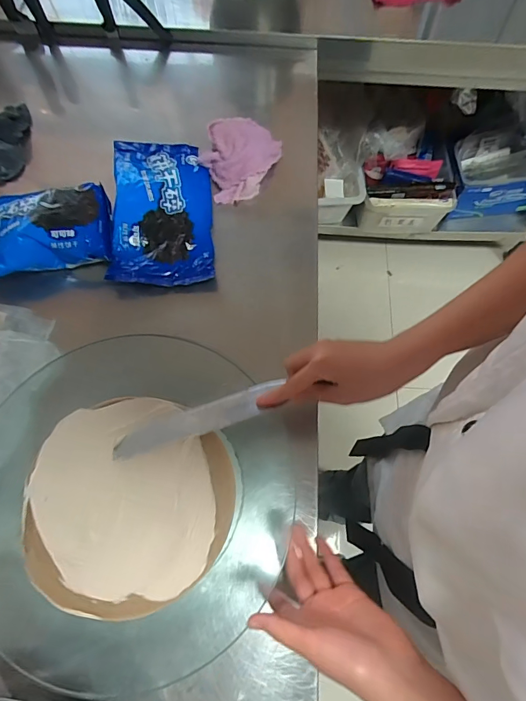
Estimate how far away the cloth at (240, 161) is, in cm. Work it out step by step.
Opposite edges: (236, 117), (236, 203)
True size: about 13.5 cm
Size in the image = 203 - 117 = 86 px
Focal length: about 400 px
Depth = focal length * true size / size in the image = 400 * 13.5 / 86 = 62.8 cm
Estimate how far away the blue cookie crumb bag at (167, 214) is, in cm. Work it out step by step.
Opposite edges: (160, 143), (160, 286)
True size: about 21.4 cm
Size in the image = 286 - 143 = 143 px
Depth = focal length * true size / size in the image = 400 * 21.4 / 143 = 59.9 cm
